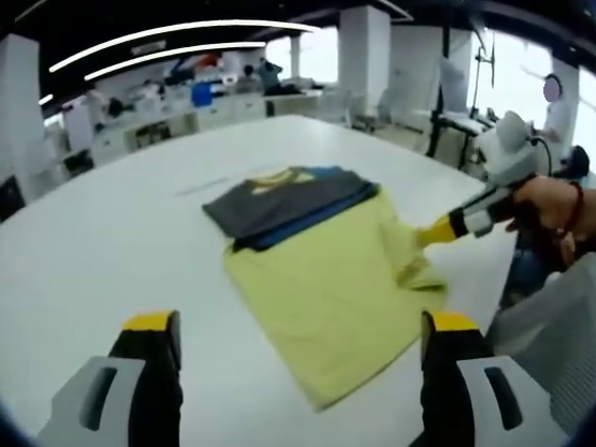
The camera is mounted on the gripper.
- Say which is nearer to the lens: the white table at x=107, y=244 or point x=420, y=41. Tell me briefly.
- Pretty sure it's the white table at x=107, y=244.
- How far back from point x=122, y=164 is point x=166, y=127 along the optical axis in centimetres? Tell me briefly.
- The gap is 323.8 cm.
- Point x=424, y=271 or point x=398, y=78, which one's closer? Tell me briefly.
- Point x=424, y=271.
- So which is further, point x=141, y=124 or point x=493, y=258? Tell me briefly.
- Point x=141, y=124 is the farther one.
- Work out how far the garment at x=317, y=287 is from the camera's viewpoint. Report lengths in centimetres. Tell me briefly.
- 26.7 cm from the camera.
